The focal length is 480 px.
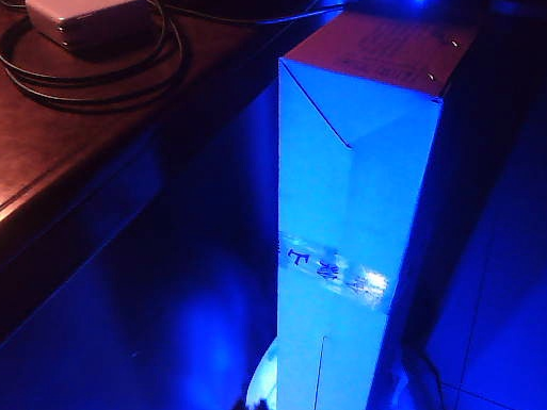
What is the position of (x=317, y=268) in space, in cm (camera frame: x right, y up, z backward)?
(3.9, -5.8, -43.3)

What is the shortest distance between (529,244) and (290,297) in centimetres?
104.3

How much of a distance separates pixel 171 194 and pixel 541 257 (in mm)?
1142

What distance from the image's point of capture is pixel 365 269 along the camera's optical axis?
403mm

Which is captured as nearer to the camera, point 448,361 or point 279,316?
point 279,316

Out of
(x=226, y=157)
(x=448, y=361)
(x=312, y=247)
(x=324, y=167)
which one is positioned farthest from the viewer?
(x=448, y=361)

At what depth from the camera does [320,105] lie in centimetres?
33.6

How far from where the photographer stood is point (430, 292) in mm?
1171

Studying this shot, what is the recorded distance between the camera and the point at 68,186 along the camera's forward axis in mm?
288

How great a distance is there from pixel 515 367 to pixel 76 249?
998 millimetres

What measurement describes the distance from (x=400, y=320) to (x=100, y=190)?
0.348m

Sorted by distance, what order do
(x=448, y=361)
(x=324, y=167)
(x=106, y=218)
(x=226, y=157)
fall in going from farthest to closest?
(x=448, y=361) → (x=226, y=157) → (x=324, y=167) → (x=106, y=218)

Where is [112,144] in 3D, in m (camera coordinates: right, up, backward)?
(-0.102, 0.038, -0.316)

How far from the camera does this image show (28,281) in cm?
27.5

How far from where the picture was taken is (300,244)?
0.427 m

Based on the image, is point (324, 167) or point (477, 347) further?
point (477, 347)

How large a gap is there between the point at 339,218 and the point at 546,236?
1.147 meters

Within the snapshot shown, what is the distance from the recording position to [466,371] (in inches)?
39.66

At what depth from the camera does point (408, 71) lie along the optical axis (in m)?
0.314

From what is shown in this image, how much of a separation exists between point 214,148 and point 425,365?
2.477ft

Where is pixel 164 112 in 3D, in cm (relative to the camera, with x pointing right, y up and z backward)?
(-7.7, 6.6, -35.0)

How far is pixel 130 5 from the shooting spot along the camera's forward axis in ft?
1.397

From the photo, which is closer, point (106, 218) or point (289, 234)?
point (106, 218)
